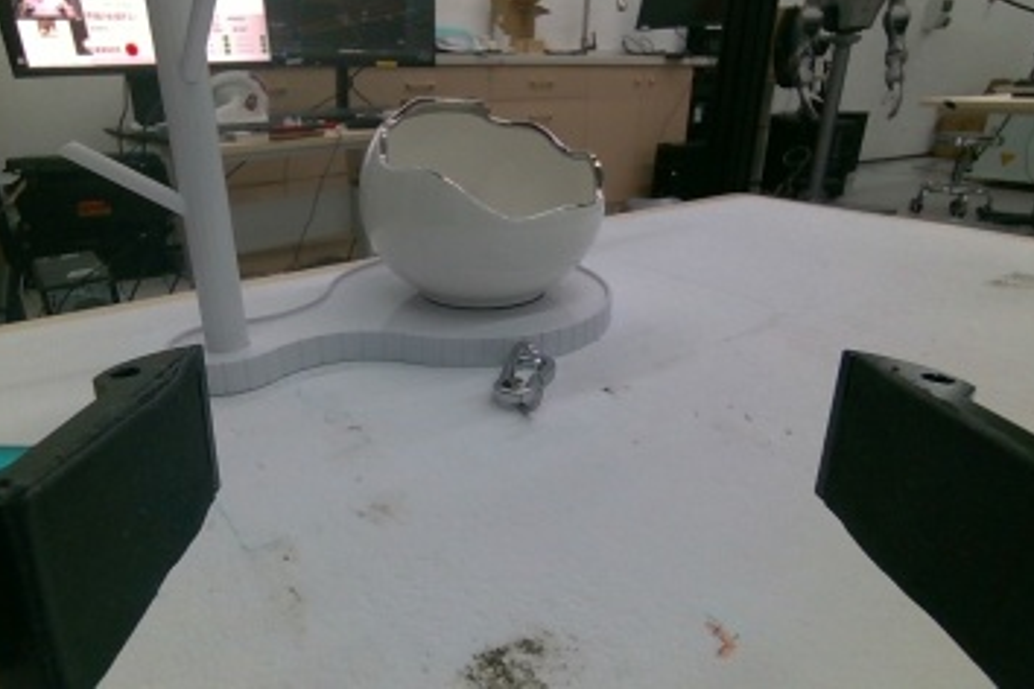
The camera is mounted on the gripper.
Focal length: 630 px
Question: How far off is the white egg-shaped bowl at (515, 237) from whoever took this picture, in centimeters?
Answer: Around 30.9 centimeters.

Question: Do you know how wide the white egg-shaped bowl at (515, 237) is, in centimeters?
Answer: Maybe 12.6 centimeters.

